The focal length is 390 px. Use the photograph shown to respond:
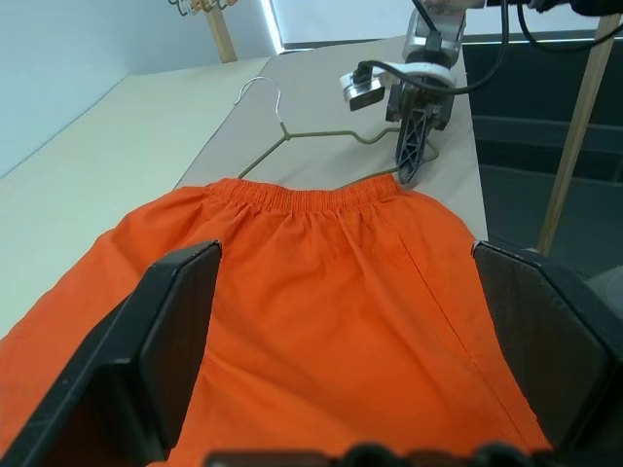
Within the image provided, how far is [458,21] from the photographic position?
0.383m

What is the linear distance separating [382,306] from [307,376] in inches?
3.01

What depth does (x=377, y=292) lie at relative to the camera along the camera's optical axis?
30.5cm

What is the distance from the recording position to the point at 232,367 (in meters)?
0.292

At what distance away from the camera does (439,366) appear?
10.21 inches

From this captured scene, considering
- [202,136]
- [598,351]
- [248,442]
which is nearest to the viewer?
[598,351]

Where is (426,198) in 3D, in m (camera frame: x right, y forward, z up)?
(0.114, 0.372, 0.032)

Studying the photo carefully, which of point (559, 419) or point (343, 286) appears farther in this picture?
point (343, 286)

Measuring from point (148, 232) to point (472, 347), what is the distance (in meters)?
0.329

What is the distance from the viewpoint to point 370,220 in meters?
0.369

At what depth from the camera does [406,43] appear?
16.11 inches

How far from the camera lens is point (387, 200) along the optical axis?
381mm

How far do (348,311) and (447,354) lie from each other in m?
0.080

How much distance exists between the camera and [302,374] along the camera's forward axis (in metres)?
0.279

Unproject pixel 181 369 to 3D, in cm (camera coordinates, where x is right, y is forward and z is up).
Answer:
(-2.5, 7.4, -2.7)

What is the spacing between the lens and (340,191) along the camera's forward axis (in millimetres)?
402

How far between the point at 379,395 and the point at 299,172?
293 millimetres

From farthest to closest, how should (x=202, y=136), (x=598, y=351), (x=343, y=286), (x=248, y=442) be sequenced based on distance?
(x=202, y=136)
(x=343, y=286)
(x=248, y=442)
(x=598, y=351)

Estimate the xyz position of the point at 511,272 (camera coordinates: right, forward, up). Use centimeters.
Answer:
(4.6, 8.7, -0.9)

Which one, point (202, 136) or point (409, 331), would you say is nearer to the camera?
point (409, 331)

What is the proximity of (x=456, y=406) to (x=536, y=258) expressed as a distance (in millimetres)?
192

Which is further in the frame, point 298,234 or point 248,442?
point 298,234

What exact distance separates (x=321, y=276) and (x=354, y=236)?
50mm
